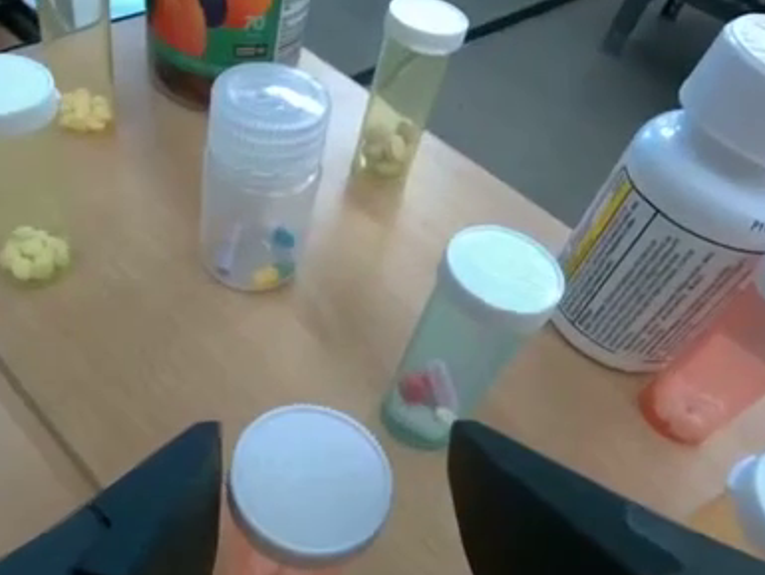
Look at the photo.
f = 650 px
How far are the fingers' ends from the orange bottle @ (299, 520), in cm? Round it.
Distance is 2 centimetres.
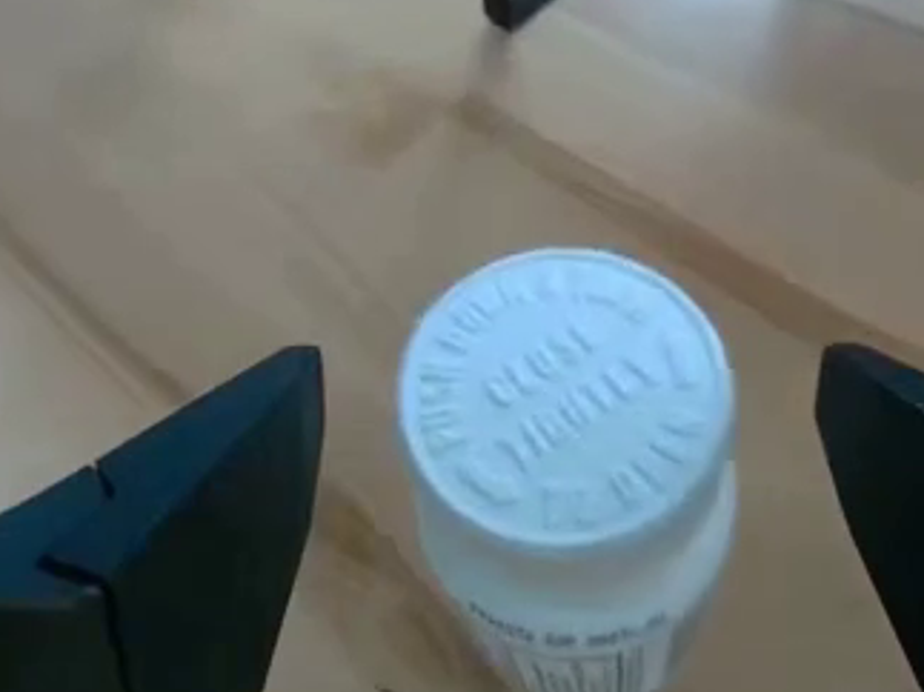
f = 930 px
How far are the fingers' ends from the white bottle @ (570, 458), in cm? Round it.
Distance is 1 centimetre.
